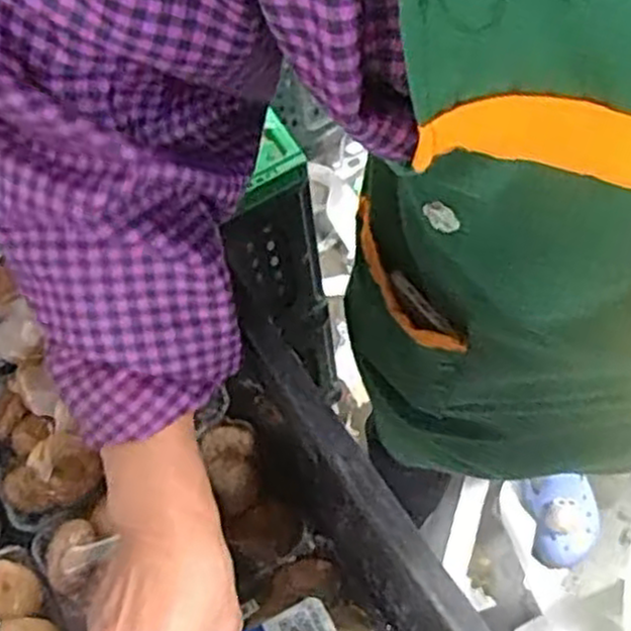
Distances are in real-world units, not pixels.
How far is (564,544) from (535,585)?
119 millimetres

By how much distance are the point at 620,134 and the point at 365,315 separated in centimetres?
40.4

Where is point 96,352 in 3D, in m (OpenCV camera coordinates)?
(-0.100, 0.019, 0.368)

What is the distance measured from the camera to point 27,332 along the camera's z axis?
24.57 inches

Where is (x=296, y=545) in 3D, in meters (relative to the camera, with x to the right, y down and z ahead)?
(-0.014, 0.164, 0.539)

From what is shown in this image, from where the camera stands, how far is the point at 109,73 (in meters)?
0.336

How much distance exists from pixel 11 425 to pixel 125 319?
26.8cm

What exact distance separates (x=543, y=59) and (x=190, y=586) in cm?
30.1

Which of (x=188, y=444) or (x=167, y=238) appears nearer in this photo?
(x=167, y=238)

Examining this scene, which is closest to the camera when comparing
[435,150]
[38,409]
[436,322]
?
[435,150]

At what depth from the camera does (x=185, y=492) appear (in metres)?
0.399

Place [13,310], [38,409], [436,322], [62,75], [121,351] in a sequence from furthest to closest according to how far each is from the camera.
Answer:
[13,310], [38,409], [436,322], [121,351], [62,75]

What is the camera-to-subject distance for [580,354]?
0.447 m

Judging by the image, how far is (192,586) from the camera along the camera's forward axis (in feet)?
1.294

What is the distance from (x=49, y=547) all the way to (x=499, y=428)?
0.351 m

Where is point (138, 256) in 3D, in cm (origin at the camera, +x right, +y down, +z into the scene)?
(-7.8, -2.4, 36.3)

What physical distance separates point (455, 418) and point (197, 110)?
342 mm

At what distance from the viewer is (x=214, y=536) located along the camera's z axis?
1.328ft

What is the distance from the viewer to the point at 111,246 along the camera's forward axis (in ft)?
1.178

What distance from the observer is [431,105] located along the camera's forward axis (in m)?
0.232

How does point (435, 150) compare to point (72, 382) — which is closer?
point (435, 150)

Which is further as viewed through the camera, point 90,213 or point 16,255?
point 16,255

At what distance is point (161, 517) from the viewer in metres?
0.395
